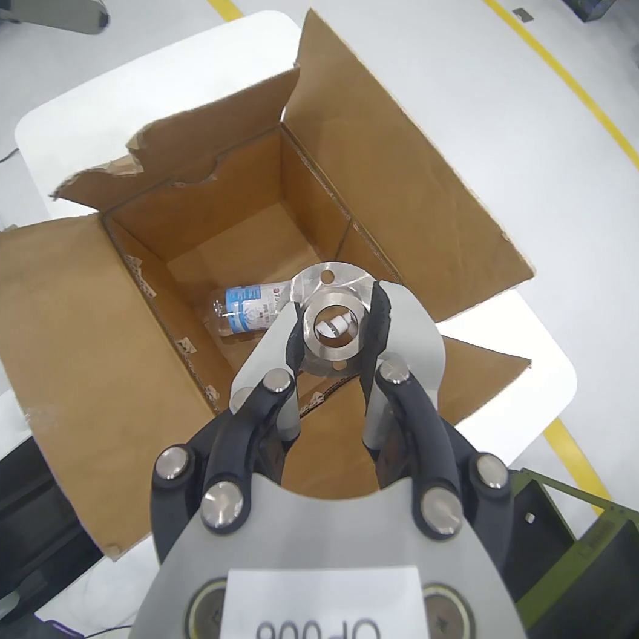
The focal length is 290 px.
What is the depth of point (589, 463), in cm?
107.9
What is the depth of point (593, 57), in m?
1.607
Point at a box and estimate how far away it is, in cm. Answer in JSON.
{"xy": [385, 180], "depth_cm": 27.4}
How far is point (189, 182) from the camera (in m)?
0.333
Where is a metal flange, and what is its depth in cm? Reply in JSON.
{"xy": [308, 285], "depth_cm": 13.1}
